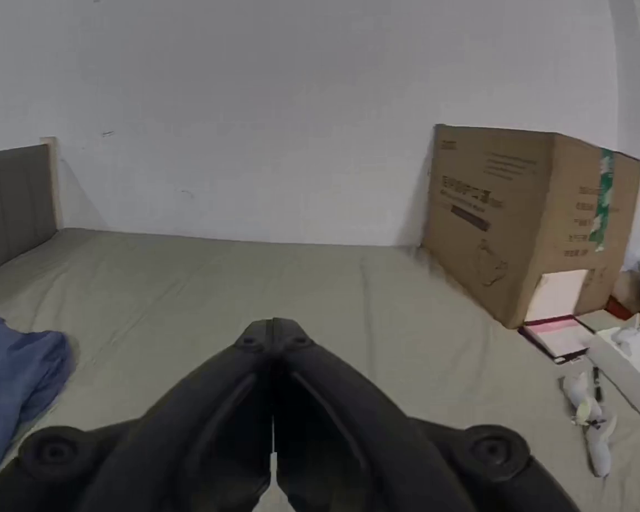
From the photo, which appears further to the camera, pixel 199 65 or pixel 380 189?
pixel 380 189

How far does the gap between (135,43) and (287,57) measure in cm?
57.0

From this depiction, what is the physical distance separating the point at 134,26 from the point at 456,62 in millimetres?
1238

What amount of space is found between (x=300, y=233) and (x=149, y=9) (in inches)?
40.52

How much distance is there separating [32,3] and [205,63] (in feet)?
3.02

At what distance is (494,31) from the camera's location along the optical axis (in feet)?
3.08

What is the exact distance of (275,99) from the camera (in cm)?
97.7

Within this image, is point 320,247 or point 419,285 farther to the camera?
point 320,247

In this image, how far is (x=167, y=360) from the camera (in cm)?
52.6

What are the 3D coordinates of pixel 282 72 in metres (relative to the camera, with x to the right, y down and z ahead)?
(-0.113, -0.625, 0.941)

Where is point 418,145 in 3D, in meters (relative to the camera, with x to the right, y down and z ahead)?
(0.388, -0.406, 1.120)

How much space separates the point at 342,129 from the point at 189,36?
648 mm

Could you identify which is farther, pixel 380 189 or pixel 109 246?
pixel 380 189

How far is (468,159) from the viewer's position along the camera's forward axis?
928 mm

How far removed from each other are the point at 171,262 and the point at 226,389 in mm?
928

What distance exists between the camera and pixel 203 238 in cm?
114.0

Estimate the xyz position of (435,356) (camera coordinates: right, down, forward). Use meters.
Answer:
(0.248, 0.220, 0.637)

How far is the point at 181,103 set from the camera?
3.043ft

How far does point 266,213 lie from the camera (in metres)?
1.14

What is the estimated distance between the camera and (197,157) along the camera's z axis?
3.330 ft

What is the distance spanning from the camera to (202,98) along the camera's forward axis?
0.93 m
